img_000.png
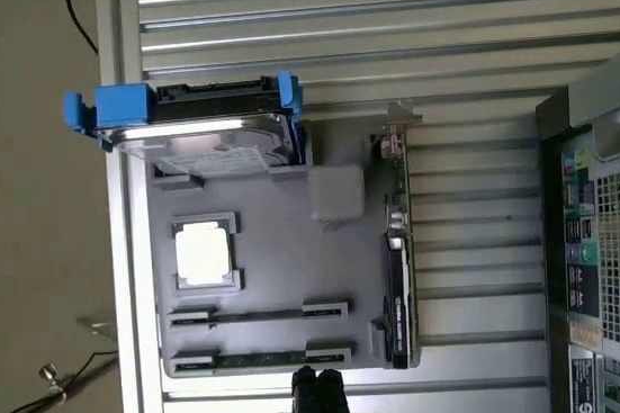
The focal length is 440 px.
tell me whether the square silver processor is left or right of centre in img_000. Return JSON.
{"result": "left"}

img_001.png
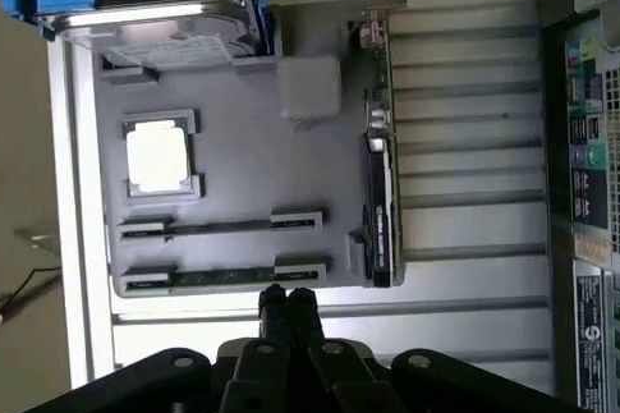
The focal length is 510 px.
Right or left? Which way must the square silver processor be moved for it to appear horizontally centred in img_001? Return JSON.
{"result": "right"}

